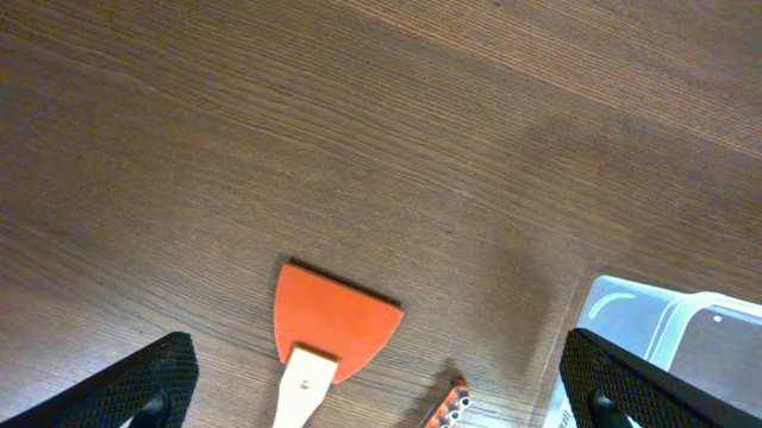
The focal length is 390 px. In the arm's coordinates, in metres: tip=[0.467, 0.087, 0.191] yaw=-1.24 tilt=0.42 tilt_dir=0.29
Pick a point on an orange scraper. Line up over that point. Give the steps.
Orange scraper: at (337, 322)
Where the gripper would land: (376, 249)
Offset right in the image ≈ -0.029 m
Offset up in the image ≈ -0.054 m
Image right, in the arm's axes = (cos(yaw), sin(yaw)) = (cos(-1.24), sin(-1.24)) = (0.325, -0.946)
Image up, in the arm's axes = (-sin(yaw), cos(yaw)) = (0.946, 0.325)
Move = offset right * image right + offset up * image up = -0.029 * (0.325, -0.946) + (-0.054) * (0.946, 0.325) = (-0.061, 0.010) m
Goal = tip + move = (0.467, 0.087) + (-0.061, 0.010) = (0.406, 0.097) m
Distance to move = sqrt((-0.061)^2 + 0.010^2) = 0.062 m
Lined up before the move (within 0.02 m)? 0.062 >= 0.02, so no
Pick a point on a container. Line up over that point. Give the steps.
Container: at (692, 332)
Where the gripper would land: (376, 249)
Offset right in the image ≈ 0.252 m
Offset up in the image ≈ -0.066 m
Image right, in the arm's axes = (cos(yaw), sin(yaw)) = (cos(-1.24), sin(-1.24)) = (0.325, -0.946)
Image up, in the arm's axes = (-sin(yaw), cos(yaw)) = (0.946, 0.325)
Move = offset right * image right + offset up * image up = 0.252 * (0.325, -0.946) + (-0.066) * (0.946, 0.325) = (0.019, -0.260) m
Goal = tip + move = (0.467, 0.087) + (0.019, -0.260) = (0.486, -0.173) m
Distance to move = sqrt(0.019^2 + (-0.260)^2) = 0.261 m
Lined up before the move (within 0.02 m)? 0.261 >= 0.02, so no
